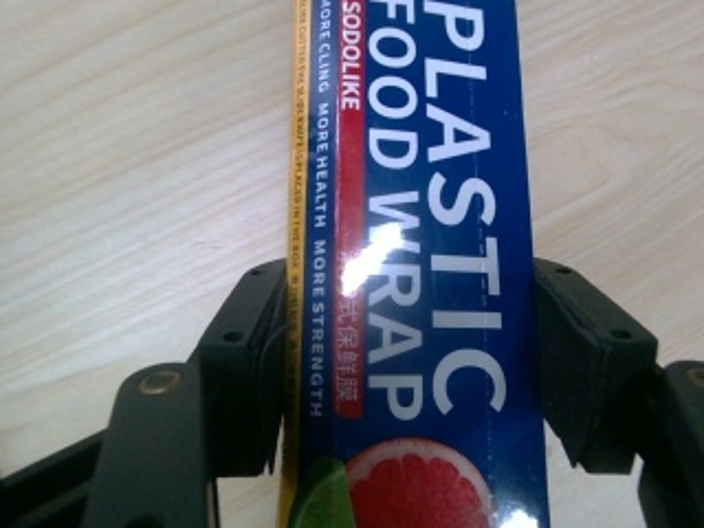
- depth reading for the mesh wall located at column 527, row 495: not in this picture
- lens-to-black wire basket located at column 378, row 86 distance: not in this picture
